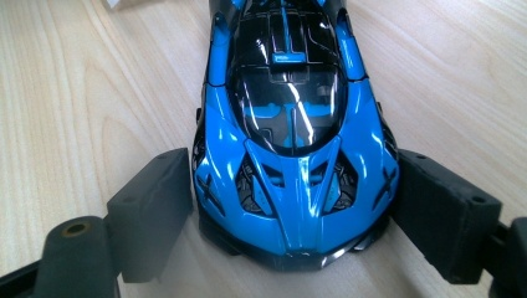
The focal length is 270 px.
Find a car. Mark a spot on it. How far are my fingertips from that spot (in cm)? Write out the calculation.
Where the fingertips would meet: pixel (284, 169), depth: about 11.2 cm
Car: pixel (295, 167), depth: about 7.5 cm
Forward = object depth - fingertip depth = 7.5 - 11.2 = -3.7 cm
Right of the fingertips: about 0.0 cm
Down from the fingertips: about -0.3 cm
Straight-line distance = sqrt(forward^2 + right^2 + down^2) = sqrt((-3.7)^2 + 0.0^2 + (-0.3)^2) = 3.7 cm
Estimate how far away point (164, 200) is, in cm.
7.3
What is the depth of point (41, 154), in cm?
11.8
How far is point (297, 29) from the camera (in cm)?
8.8
